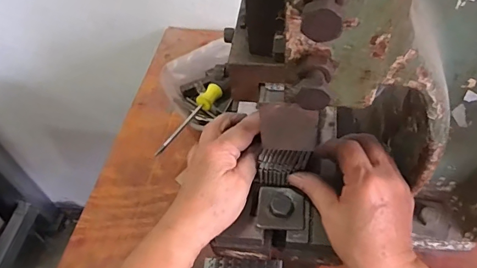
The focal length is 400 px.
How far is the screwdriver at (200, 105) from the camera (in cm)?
48.8
